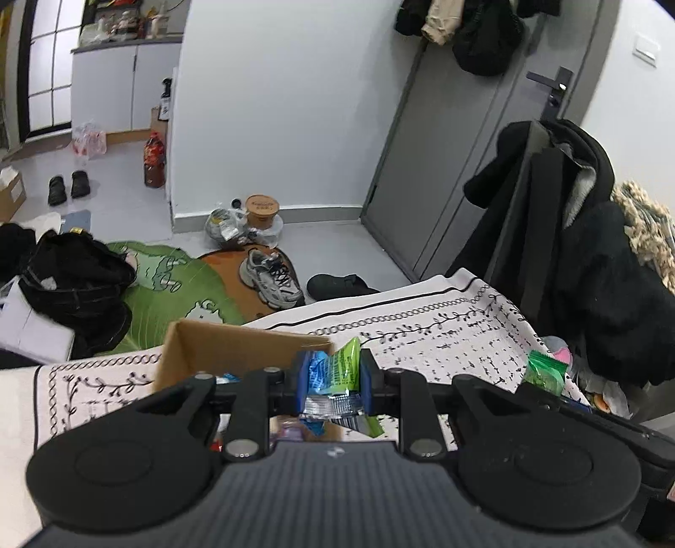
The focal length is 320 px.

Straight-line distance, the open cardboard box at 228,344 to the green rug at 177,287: eight hundred ten millimetres.
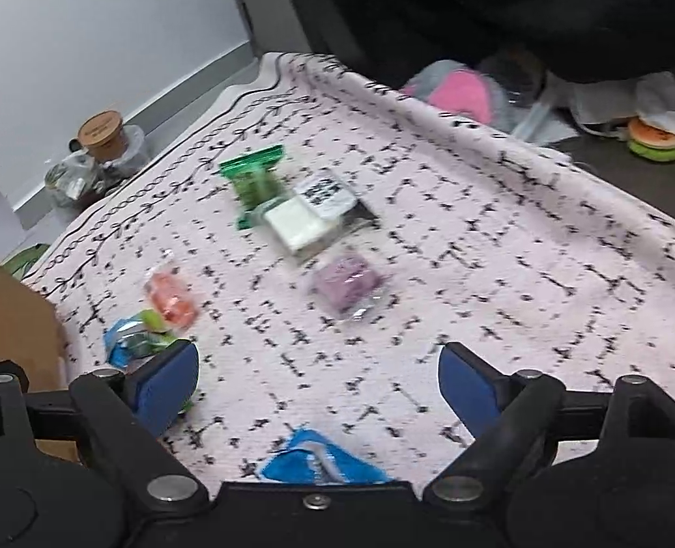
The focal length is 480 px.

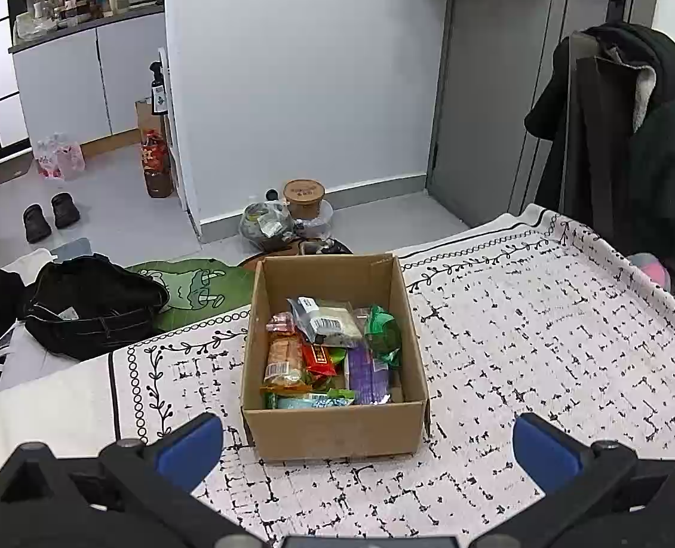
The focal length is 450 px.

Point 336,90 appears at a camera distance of one thousand four hundred twenty-four millimetres.
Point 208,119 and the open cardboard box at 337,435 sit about one thousand two hundred thirteen millimetres from each other.
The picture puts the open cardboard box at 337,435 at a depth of three hundred sixty-two millimetres.
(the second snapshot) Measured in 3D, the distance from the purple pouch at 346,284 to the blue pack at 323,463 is one hundred eleven millimetres.
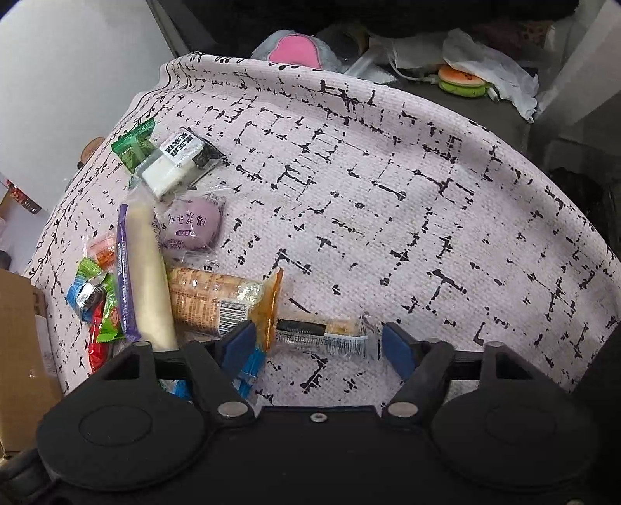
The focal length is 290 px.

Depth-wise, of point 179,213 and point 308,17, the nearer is point 179,213.
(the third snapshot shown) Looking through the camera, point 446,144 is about one thousand six hundred twenty-five millimetres away.
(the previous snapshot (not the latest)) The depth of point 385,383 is four hundred thirteen millimetres.
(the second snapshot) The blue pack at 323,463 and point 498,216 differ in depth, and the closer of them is the blue pack at 323,463.
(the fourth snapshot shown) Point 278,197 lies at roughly two hundred nine millimetres from the camera.
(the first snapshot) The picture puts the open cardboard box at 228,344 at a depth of two hundred eighty-seven millimetres.
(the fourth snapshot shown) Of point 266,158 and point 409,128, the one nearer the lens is point 409,128.
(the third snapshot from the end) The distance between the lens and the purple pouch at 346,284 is three hundred four millimetres.
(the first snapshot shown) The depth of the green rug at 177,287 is nine hundred seventy-two millimetres.
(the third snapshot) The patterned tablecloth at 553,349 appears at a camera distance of four hundred ninety-five millimetres.
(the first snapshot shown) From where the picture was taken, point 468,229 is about one thousand sixty-seven millimetres away.
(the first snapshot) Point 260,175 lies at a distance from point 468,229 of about eight hundred fifty-five millimetres.
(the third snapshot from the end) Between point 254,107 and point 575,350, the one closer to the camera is point 575,350.
